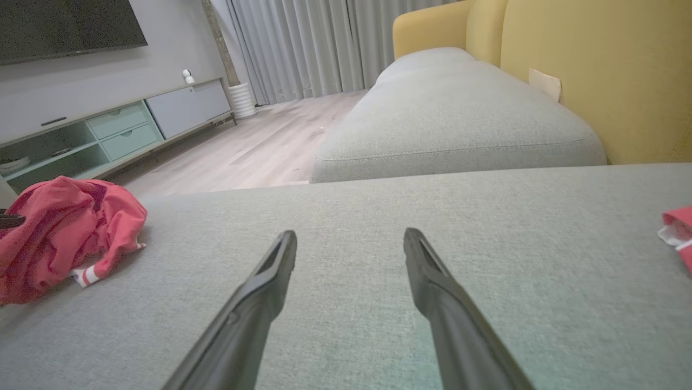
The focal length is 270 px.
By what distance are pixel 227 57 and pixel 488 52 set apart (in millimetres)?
2923

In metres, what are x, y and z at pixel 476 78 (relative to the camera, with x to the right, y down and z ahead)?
(0.401, -0.430, 0.815)

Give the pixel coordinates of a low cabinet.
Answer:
(107, 124)

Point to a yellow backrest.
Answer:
(594, 82)

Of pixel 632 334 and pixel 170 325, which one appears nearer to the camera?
pixel 632 334

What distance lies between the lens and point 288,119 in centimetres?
270.2

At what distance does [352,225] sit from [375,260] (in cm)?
5.5

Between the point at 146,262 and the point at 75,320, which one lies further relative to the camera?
the point at 146,262

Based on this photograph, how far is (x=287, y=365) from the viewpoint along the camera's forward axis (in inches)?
5.71

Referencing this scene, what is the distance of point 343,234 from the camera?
0.236m

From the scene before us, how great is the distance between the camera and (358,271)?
194mm

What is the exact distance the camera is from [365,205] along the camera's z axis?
10.97 inches

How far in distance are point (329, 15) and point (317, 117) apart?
5.228 feet

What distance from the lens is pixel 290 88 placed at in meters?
3.683

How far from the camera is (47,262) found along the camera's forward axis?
9.43 inches

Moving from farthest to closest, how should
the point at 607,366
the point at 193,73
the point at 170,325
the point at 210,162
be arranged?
1. the point at 193,73
2. the point at 210,162
3. the point at 170,325
4. the point at 607,366

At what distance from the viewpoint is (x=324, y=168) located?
1.843 feet

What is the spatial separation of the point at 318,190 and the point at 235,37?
13.376ft

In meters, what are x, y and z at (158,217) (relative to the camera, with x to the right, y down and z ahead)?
(-0.258, 0.001, 0.361)
